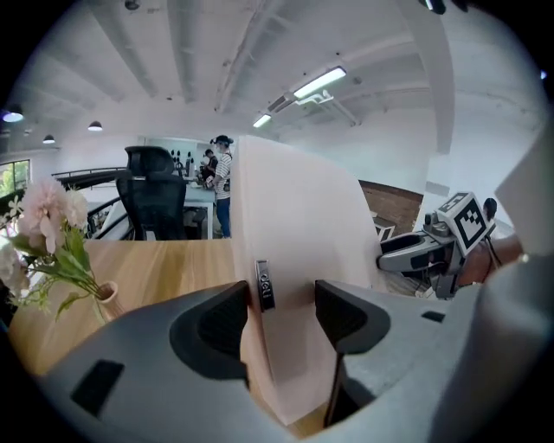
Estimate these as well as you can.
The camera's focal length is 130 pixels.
Input: Between the spot at (228, 125) and the spot at (390, 195), which is at greater depth?
Output: the spot at (228, 125)
Input: Let me know the depth of the spot at (360, 124). Answer in metres. Round it.
Output: 2.4 metres
Input: What is the depth value of the spot at (186, 132) in metres? Round it.
Output: 4.0 metres
Input: whether the spot at (389, 148) is farther from the viewer than the spot at (179, 259)
Return a boolean.
Output: true
Input: How far from the camera would you say the spot at (357, 167) is in metres? Round it.
Output: 2.7 metres
Input: The spot at (228, 125) is how far from the spot at (389, 148) in metres? Round it.
Output: 5.5 metres
